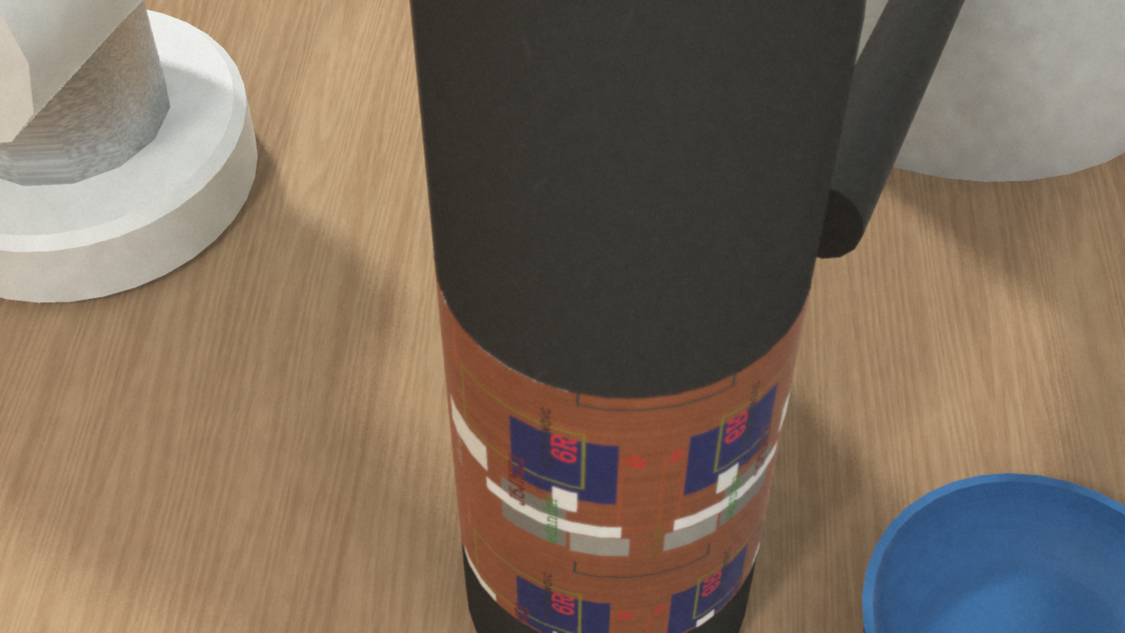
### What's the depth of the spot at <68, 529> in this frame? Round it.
The camera is separated from the spot at <68, 529> by 48 centimetres.

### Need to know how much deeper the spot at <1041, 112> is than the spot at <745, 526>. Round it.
Along the viewing axis, the spot at <1041, 112> lies beyond the spot at <745, 526> by 16 centimetres.

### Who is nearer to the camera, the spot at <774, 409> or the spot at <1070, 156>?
Checking the spot at <774, 409> against the spot at <1070, 156>, the one with less depth is the spot at <774, 409>.

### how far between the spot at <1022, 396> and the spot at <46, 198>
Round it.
distance from the spot at <1022, 396> to the spot at <46, 198> is roughly 35 centimetres

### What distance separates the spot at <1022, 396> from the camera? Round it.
The spot at <1022, 396> appears at a camera distance of 51 centimetres.

